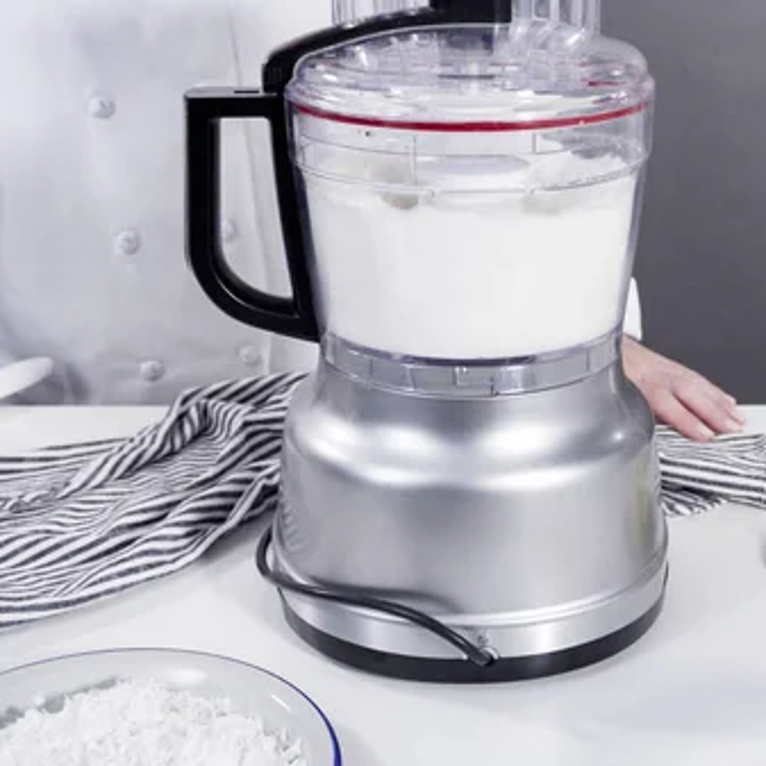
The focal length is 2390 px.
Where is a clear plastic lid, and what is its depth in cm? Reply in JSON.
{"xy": [478, 78], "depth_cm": 130.3}
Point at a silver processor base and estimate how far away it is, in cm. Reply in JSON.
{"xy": [469, 517], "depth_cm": 130.0}
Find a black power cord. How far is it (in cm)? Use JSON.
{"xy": [367, 603], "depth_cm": 132.7}
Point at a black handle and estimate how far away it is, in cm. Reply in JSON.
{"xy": [210, 214], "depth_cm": 136.0}
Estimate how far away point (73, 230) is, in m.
1.951
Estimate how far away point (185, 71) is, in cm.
191.4
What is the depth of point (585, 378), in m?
1.331
